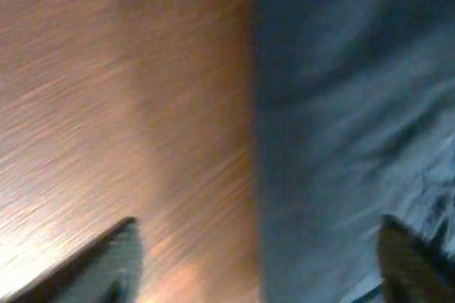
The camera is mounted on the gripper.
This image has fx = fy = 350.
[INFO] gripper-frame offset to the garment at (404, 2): Right 7.2 cm / up 4.5 cm / forward 11.1 cm
